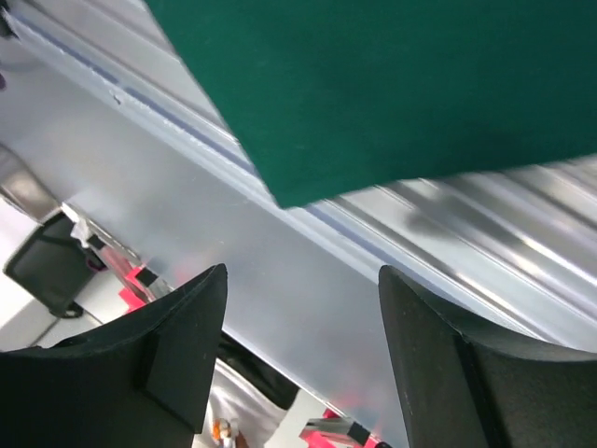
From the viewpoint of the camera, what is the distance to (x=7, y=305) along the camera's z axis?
6.134 feet

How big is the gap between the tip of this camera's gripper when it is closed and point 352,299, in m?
0.101

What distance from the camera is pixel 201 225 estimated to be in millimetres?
302

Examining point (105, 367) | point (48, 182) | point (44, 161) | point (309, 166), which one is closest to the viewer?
point (105, 367)

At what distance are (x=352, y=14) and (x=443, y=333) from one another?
8.6 centimetres

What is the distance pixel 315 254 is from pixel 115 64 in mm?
152

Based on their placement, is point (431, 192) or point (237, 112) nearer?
point (431, 192)

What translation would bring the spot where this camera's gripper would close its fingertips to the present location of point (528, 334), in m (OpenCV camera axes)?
(0.101, 0.029, 0.013)

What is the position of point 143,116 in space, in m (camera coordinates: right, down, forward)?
(-0.097, -0.068, 0.217)

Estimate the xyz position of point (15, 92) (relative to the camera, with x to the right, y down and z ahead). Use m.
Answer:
(-0.264, -0.124, 0.329)

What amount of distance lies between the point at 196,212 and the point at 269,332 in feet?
0.747

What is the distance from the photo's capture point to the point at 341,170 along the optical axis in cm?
14.7

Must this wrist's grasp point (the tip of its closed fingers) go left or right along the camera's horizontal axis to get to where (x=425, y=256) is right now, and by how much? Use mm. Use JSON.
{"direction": "right", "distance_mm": 55}

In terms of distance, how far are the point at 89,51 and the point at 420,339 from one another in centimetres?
22.1

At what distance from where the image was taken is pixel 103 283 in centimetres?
199.5

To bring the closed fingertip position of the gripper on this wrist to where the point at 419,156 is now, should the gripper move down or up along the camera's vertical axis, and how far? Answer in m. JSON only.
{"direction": "up", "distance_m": 0.042}

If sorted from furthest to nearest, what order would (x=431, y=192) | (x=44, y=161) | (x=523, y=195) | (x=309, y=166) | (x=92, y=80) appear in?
1. (x=44, y=161)
2. (x=92, y=80)
3. (x=309, y=166)
4. (x=431, y=192)
5. (x=523, y=195)

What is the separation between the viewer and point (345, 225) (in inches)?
7.12

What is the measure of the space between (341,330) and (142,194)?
214 millimetres

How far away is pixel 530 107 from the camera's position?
9.2cm

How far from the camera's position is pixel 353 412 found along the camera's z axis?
543mm

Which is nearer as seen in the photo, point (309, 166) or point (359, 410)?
point (309, 166)

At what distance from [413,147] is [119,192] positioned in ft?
1.117

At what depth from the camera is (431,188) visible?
5.23 inches

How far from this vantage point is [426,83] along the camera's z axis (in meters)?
0.103

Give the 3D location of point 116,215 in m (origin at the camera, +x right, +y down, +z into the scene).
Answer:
(-0.239, -0.019, 0.460)

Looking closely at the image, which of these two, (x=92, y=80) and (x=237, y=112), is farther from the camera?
(x=92, y=80)
